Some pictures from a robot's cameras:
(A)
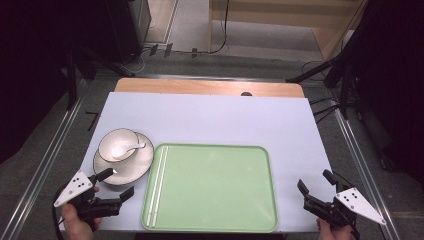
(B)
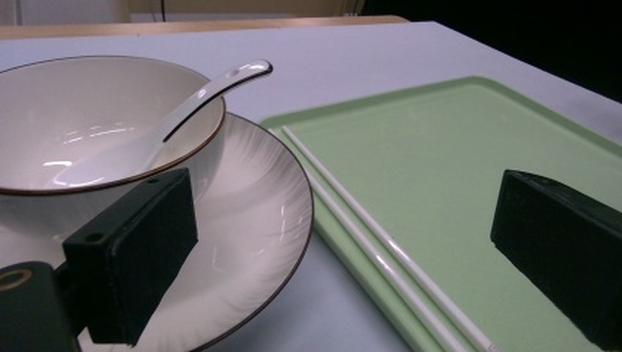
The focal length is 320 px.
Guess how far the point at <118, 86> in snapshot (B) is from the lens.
~189 millimeters
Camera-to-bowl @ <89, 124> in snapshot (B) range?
~185 millimeters
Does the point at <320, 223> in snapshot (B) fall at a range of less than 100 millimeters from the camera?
no
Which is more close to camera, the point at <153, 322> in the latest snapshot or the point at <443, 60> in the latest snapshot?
the point at <153, 322> in the latest snapshot
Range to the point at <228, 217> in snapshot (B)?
~197 millimeters
